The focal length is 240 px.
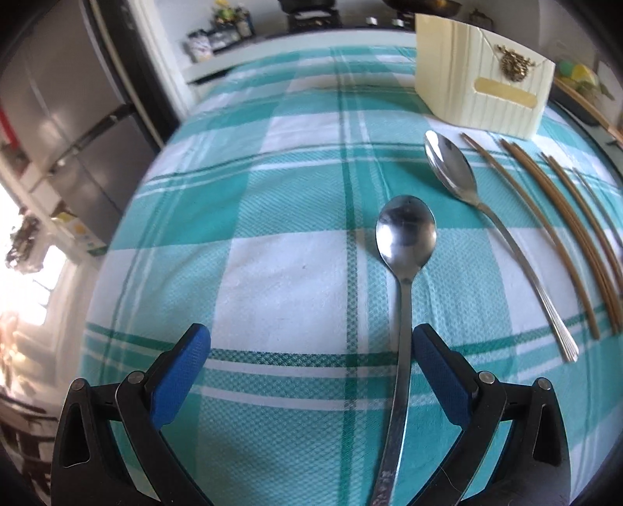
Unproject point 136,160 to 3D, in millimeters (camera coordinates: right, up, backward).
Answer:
(-638, 357, -666)

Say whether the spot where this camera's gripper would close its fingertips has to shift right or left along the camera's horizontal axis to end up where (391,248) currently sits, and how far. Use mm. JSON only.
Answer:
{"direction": "right", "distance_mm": 47}

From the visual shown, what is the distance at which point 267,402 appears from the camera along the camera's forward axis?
0.10m

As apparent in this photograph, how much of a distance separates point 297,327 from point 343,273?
0.04 meters

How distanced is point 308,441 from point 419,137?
25.5cm

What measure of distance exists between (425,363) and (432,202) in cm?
11.3

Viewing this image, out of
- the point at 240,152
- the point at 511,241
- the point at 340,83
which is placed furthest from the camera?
the point at 340,83

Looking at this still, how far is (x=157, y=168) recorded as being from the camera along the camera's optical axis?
0.25m

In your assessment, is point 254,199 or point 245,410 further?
point 254,199

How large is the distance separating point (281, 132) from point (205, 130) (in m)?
0.13

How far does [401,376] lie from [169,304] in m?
0.15

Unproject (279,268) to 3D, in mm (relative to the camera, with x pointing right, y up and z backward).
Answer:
(-18, -7, -144)

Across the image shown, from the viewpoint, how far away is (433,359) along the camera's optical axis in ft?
0.28

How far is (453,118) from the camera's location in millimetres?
199

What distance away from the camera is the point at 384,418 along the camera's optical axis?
0.300ft

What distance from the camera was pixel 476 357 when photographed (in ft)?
0.32

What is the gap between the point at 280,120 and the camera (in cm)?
24.7

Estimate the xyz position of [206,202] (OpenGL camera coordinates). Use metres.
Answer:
(-0.088, 0.047, -0.189)

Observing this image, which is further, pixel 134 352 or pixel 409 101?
pixel 409 101

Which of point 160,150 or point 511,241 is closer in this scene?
point 511,241

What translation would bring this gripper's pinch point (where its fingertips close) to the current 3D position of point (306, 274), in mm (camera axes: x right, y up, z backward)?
(-2, 25, -8)

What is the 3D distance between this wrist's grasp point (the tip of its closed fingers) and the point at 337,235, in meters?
0.06

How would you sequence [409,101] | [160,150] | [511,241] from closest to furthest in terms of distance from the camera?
[511,241], [409,101], [160,150]

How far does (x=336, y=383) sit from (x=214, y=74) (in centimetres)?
78.6

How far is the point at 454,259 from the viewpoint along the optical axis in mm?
129

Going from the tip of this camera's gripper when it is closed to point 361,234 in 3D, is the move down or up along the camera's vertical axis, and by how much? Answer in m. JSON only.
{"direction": "up", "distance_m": 0.049}

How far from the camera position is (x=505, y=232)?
0.422 ft
